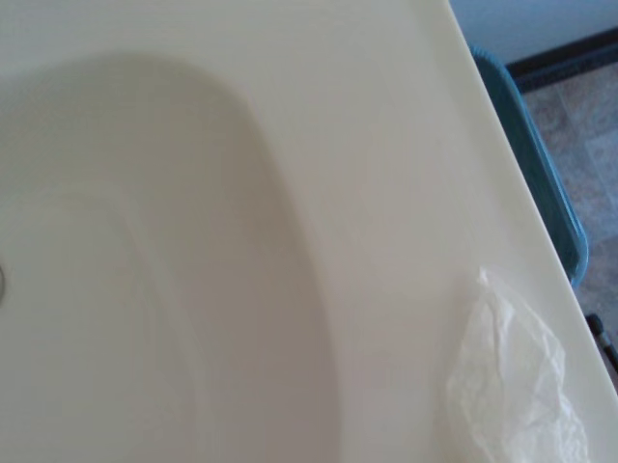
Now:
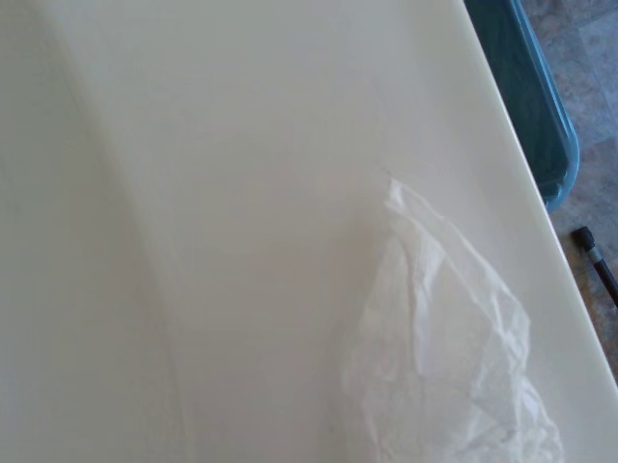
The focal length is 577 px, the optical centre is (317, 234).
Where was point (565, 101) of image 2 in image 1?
[574, 204]
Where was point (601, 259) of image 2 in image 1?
[609, 344]
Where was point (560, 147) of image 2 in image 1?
[571, 243]
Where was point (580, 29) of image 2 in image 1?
[586, 143]
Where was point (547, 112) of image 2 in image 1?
[560, 214]
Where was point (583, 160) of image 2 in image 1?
[592, 255]
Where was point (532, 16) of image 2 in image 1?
[543, 132]
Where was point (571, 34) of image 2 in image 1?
[578, 145]
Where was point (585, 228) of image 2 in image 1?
[595, 315]
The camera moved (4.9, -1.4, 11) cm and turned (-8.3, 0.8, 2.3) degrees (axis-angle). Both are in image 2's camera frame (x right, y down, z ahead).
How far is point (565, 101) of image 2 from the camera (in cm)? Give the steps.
Match in image 1: (574, 204)
Lens distortion: small
Corrected for the turn = (574, 204) rotated by (8.3, -0.8, -2.3) degrees = (566, 109)
Shift in y = 109 - 101 = 8 px, too small to triangulate
Depth by eye ≈ 100.3 cm
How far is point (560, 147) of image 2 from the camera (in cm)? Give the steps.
Match in image 1: (571, 243)
Lens distortion: small
Corrected for the turn = (571, 243) rotated by (8.3, -0.8, -2.3) degrees = (562, 149)
Shift in x = 562 - 560 = 2 px, too small to triangulate
Depth by eye ≈ 62.3 cm
